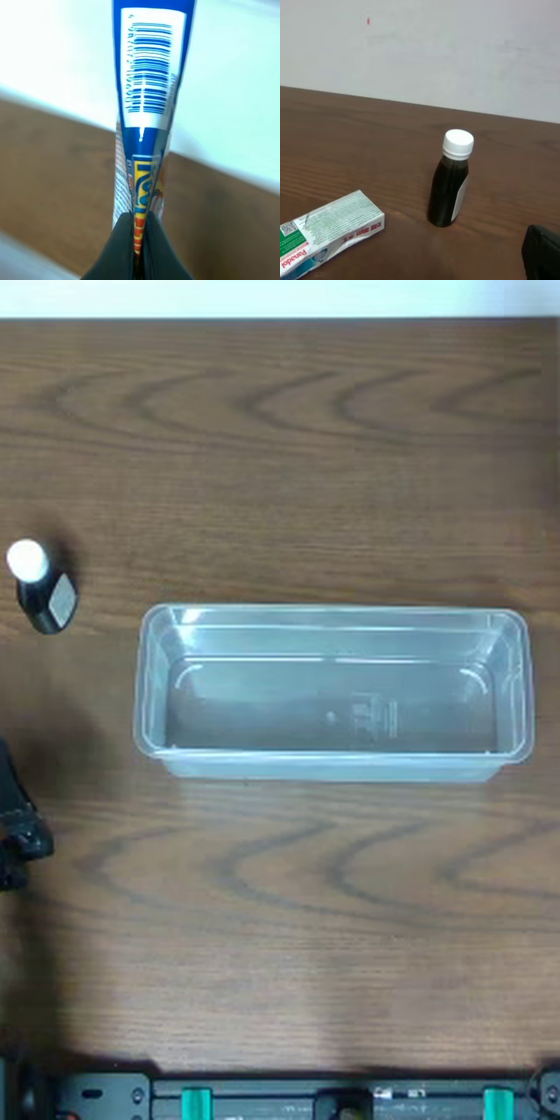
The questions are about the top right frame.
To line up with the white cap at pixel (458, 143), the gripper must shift right.
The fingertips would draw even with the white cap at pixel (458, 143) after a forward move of 6.7in.
